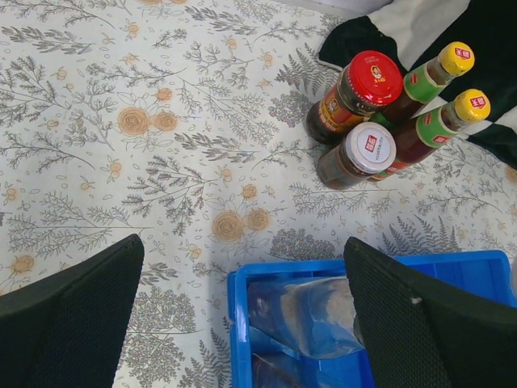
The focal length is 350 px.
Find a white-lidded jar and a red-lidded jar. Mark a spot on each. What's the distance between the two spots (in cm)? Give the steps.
White-lidded jar: at (363, 155), depth ~ 40.1 cm
Red-lidded jar: at (367, 88), depth ~ 37.6 cm
Gap across the image ~ 7.0 cm
Depth gap = 40.1 - 37.6 = 2.5 cm
Straight-line distance = sqrt(gap across the image**2 + depth gap**2) = sqrt(7.0**2 + 2.5**2) = 7.4 cm
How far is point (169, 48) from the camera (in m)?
0.48
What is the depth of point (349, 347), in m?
0.22
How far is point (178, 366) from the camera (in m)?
0.39
